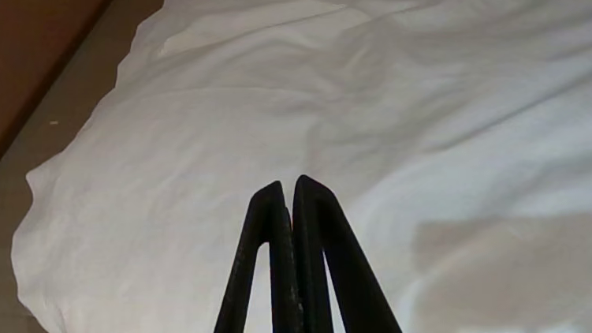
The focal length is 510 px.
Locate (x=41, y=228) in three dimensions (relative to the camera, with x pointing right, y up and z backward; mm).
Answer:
(-226, -54, -434)

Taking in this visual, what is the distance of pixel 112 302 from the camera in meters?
0.409

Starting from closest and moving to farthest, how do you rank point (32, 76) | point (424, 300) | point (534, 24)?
point (424, 300) → point (534, 24) → point (32, 76)

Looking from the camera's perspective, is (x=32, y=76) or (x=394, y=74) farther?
(x=32, y=76)

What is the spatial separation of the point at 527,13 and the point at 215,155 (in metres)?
0.442

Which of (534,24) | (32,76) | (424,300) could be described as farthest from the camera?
(32,76)

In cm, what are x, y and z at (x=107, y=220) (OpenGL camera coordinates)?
(-16.2, -4.6, -42.8)

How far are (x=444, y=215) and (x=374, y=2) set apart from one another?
0.351 m

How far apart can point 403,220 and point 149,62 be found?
0.369 metres

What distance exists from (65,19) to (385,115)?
1.473 m

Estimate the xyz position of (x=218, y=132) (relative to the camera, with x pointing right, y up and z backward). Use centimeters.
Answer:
(-7.1, 3.0, -46.9)

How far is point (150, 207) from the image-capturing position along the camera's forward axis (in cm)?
42.9

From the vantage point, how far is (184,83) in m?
0.525

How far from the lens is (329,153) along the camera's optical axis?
17.57 inches

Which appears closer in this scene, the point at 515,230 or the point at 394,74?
the point at 515,230

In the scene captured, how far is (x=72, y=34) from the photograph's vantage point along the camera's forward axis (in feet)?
5.462

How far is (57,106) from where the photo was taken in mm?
1485

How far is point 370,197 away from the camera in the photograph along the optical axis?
0.411 metres

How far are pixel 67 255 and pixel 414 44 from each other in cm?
40.4

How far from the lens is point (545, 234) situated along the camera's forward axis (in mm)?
394

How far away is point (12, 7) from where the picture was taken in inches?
53.19

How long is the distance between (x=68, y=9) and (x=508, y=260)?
64.30 inches

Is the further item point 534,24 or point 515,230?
point 534,24
